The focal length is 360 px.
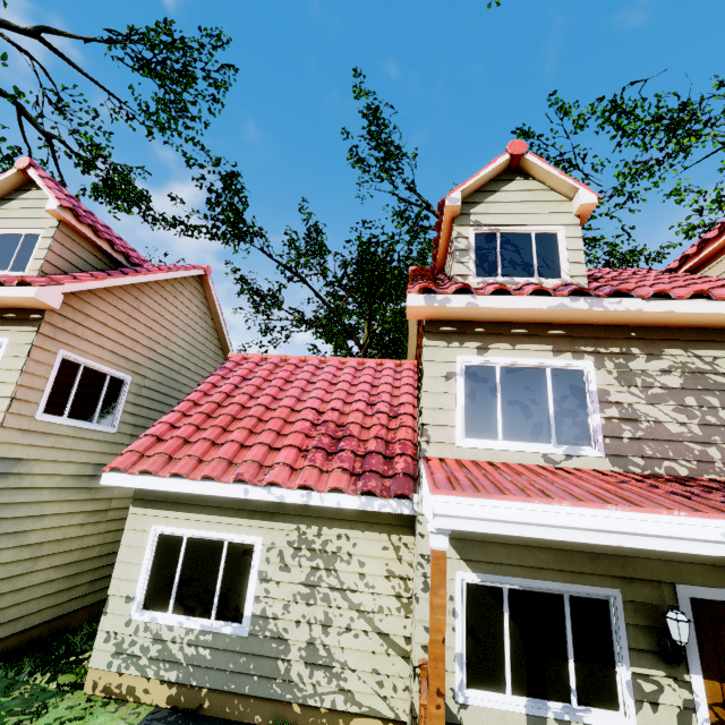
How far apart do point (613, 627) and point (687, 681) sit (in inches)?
33.4

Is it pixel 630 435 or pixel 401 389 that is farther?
pixel 401 389

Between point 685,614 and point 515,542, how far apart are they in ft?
6.60

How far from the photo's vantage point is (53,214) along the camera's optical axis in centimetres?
741

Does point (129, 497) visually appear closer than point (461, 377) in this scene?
No

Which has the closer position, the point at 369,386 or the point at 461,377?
the point at 461,377

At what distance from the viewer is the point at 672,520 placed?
9.71 ft

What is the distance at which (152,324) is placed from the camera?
9.69 m

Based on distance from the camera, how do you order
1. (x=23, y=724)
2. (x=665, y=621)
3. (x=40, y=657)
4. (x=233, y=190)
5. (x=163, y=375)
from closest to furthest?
(x=665, y=621) → (x=23, y=724) → (x=40, y=657) → (x=163, y=375) → (x=233, y=190)

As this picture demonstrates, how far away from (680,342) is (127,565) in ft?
31.1

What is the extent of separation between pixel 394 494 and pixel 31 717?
19.3 ft

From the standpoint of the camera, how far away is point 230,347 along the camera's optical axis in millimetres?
13391

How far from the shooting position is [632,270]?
9000 millimetres

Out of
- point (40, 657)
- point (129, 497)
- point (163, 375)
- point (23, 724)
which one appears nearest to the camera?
point (23, 724)

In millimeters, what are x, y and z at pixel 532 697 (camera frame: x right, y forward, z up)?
(2032, 4320, -3990)

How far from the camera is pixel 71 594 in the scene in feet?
25.2

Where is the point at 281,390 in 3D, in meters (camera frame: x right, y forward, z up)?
(-1.91, 8.53, -0.65)

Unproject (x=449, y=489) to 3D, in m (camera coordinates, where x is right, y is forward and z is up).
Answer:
(0.77, 3.24, -1.14)

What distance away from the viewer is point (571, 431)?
5.21 meters

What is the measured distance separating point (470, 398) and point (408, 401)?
238 cm

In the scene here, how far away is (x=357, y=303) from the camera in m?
17.5

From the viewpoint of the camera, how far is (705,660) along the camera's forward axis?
4.25 meters

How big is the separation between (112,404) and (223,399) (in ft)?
9.33
